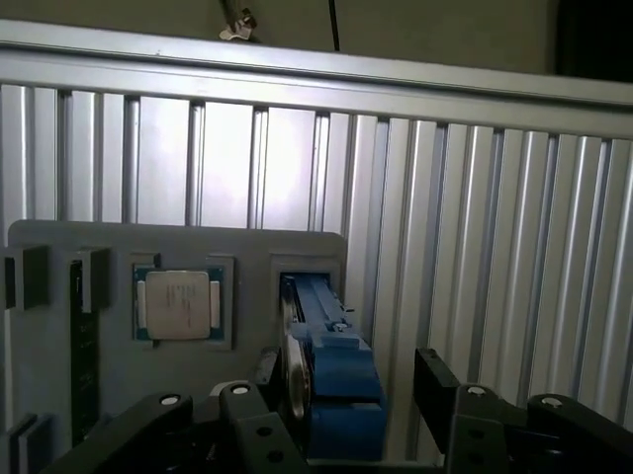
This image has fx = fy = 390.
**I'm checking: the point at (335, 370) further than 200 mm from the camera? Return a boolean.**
False

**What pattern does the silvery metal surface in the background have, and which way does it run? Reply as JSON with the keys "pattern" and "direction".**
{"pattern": "ridges and grooves", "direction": "vertical"}

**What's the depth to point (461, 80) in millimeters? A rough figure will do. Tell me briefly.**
That's 252 mm.

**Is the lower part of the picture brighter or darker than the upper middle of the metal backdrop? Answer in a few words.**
darker, in shadow

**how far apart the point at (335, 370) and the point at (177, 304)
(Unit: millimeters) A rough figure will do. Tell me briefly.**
Estimated: 147 mm.

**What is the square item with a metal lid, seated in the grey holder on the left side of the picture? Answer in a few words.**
a computer processor

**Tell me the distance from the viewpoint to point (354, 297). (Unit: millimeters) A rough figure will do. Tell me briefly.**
It's about 261 mm away.

